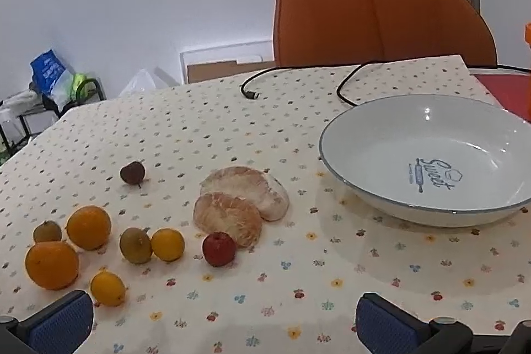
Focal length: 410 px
Does a 2 in opening suffice to grasp the dark fruit at column 218, row 249 across its width?
Options: Yes | No
Answer:
Yes
